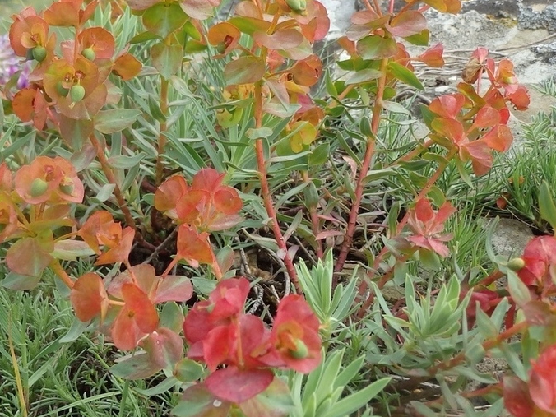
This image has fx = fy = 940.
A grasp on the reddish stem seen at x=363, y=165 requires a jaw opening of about 5 mm.
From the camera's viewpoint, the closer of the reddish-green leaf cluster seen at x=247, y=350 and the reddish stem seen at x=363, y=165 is the reddish-green leaf cluster.
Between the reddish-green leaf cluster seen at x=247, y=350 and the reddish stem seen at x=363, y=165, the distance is 202 mm.
